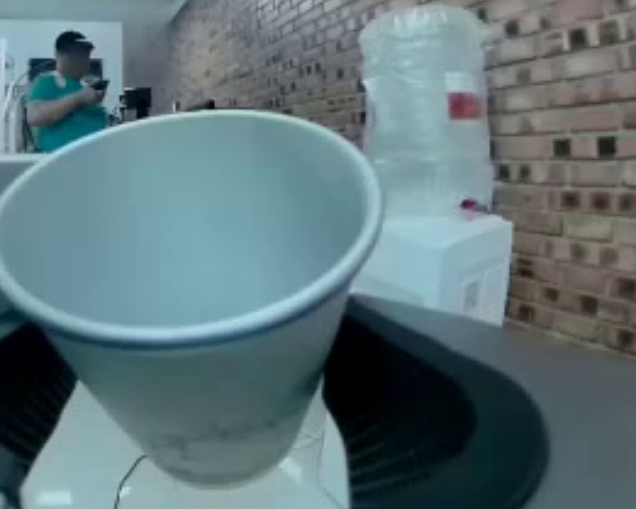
Is the dispenser at <442, 232> more than 100 cm from where the picture was taken?
no

What is the depth value of the cup at <181, 232>?
around 9 cm

I'm trying to figure out if pixel <45, 10> or pixel <169, 49> is closer to the camera. Which?
pixel <45, 10>

Quick one: depth of pixel <79, 247>?
around 7 cm

What distance is there between the cup at <181, 232> and the dispenser at <442, 232>?
around 70 cm

